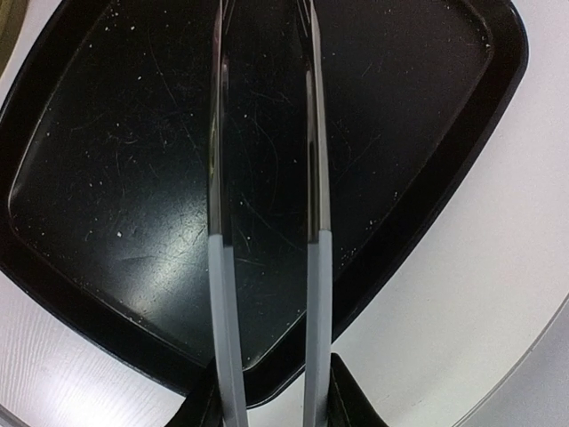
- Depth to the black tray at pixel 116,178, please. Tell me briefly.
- Close to 6.2 in.
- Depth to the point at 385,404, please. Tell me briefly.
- Close to 8.7 in.
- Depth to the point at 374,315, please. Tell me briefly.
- Close to 7.7 in.
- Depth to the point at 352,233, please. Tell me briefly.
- Close to 7.0 in.
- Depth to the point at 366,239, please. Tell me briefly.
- Close to 7.0 in.
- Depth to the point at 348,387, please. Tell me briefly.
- Close to 2.8 in.
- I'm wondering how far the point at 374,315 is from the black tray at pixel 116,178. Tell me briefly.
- Around 7.3 in.
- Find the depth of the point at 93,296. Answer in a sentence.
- The depth is 6.8 in.
